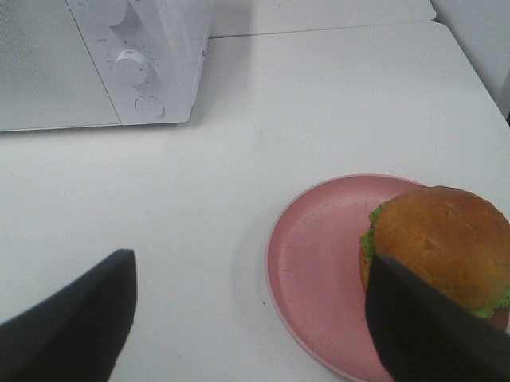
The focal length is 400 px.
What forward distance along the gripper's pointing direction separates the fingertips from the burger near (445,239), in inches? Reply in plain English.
The along-axis distance from the fingertips to the burger near (445,239) works out to 5.6 in.
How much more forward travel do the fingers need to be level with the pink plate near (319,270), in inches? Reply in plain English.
The remaining forward travel before the fingers are even with the pink plate near (319,270) is 8.6 in.
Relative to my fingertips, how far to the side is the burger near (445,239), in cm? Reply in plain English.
In the left-right direction, the burger near (445,239) is displaced from the claw by 13.7 cm to the right.
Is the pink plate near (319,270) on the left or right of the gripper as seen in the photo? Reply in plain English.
The pink plate near (319,270) lies to the gripper's right.
